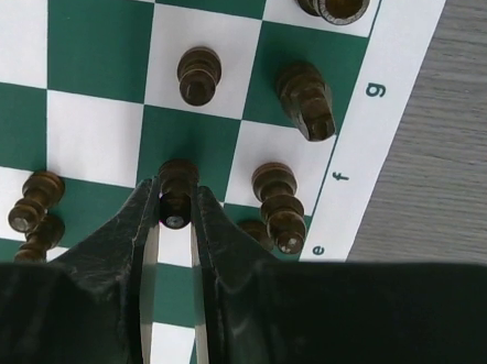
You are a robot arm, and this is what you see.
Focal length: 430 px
The dark brown pawn at pixel 44,188 — real length (centimeters)?
End to end, the dark brown pawn at pixel 44,188 spans about 2.7 cm.
How far away does the board at pixel 15,20 sit from the point where this was shot (centimeters)?
Along the camera's viewing axis, the board at pixel 15,20 is 15.1 cm out.
What's the as-the-crow-flies distance from the dark brown pawn at pixel 44,188 to the board at pixel 15,20 (centimeters)?
The 3D distance between the dark brown pawn at pixel 44,188 and the board at pixel 15,20 comes to 6.4 cm.
Depth to the dark brown pawn at pixel 44,188, please. Measure in centimeters.
The z-distance from the camera to the dark brown pawn at pixel 44,188 is 17.0 cm.
